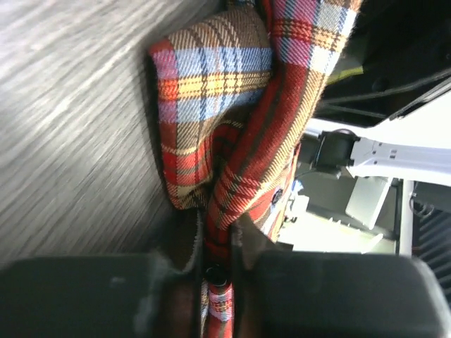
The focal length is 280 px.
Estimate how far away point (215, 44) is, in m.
0.083
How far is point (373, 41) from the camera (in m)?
0.182
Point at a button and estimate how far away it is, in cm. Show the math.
Location: (215, 274)
Edge pixels: (207, 267), (225, 285)
Span in pixels = √((225 - 207)² + (285 - 267)²) = 25 px
Real span ≈ 1.1 cm
Depth = focal length · real span / span in pixels = 280 · 1.1 / 25 = 12.3 cm
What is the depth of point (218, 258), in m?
0.122
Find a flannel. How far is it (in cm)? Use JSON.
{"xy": [238, 98], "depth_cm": 9.6}
